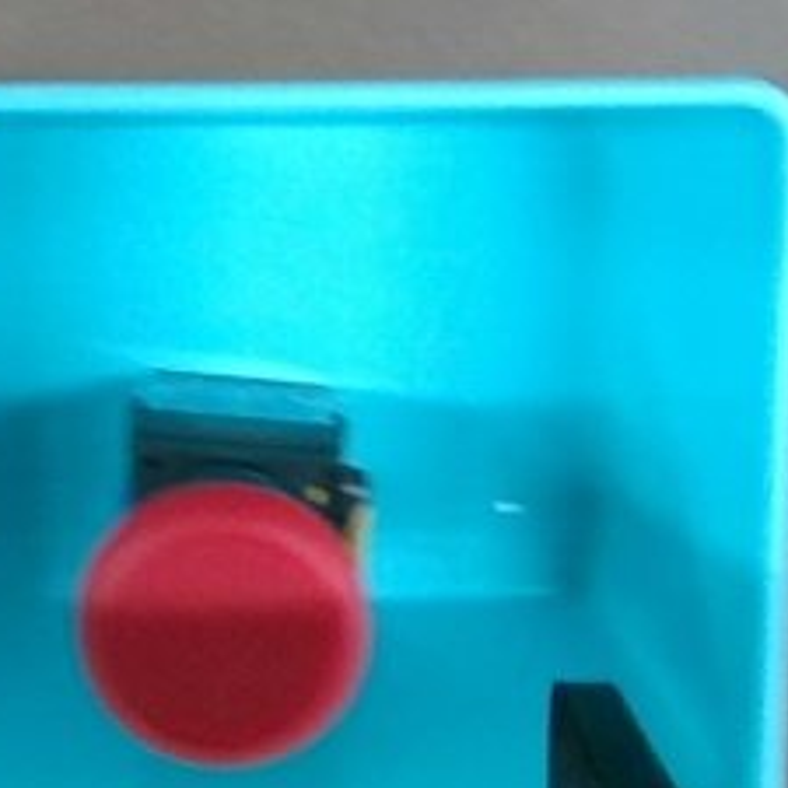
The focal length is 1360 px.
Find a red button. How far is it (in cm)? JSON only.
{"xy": [225, 614], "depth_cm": 18.7}
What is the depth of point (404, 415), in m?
0.26
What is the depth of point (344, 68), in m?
0.25
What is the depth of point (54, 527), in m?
0.26
